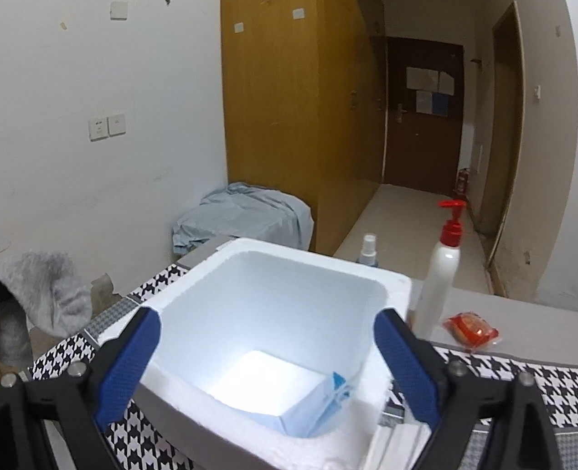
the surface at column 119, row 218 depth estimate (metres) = 1.05
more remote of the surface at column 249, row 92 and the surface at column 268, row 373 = surface at column 249, row 92
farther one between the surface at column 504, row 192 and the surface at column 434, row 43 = surface at column 434, row 43
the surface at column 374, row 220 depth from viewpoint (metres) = 2.62
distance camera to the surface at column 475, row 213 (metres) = 2.52
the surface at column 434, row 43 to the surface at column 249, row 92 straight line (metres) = 2.92
